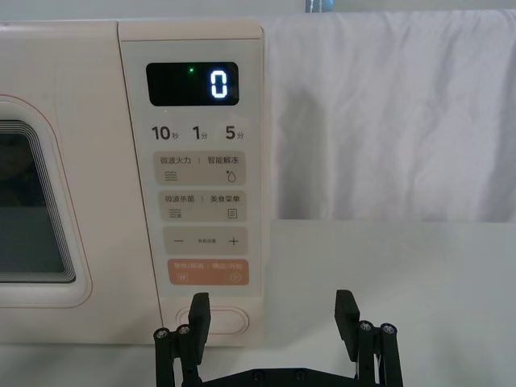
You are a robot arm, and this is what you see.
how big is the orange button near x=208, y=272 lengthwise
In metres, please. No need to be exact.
close to 0.06 m
